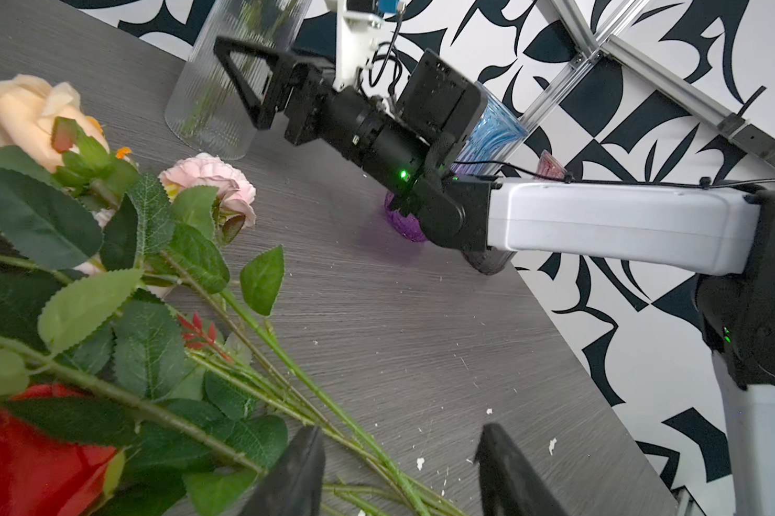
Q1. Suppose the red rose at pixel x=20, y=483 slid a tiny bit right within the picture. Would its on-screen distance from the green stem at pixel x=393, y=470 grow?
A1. No

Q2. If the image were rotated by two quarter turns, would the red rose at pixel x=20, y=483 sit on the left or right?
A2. Right

